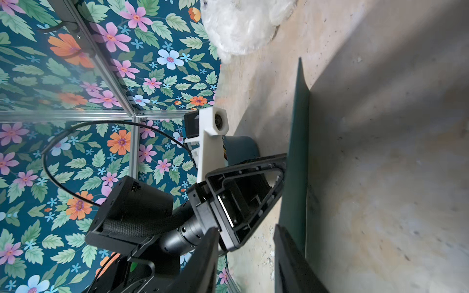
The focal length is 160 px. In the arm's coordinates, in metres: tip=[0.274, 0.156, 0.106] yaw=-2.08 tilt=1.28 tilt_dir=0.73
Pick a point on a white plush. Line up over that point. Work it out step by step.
White plush: pixel (241, 23)
Where the gripper would land: (367, 209)
Offset right in the image ≈ -0.122 m
Offset up in the image ≈ 0.170 m
Image right, in the arm's axes = (cos(yaw), sin(yaw)) = (cos(-2.08), sin(-2.08)) = (-0.487, -0.873)
Image up, in the arm's axes = (-sin(yaw), cos(yaw)) = (0.873, -0.487)
Move = offset right · image right + offset up · image up = -0.122 · (-0.487, -0.873) + 0.170 · (0.873, -0.487) = (0.208, 0.024) m
Goal = tip + move = (0.274, 0.156) + (0.208, 0.024) = (0.482, 0.180) m
Length of the move = √(0.208² + 0.024²) = 0.209 m
Lined up before the move (within 0.02 m)? 0.209 ≥ 0.02, so no
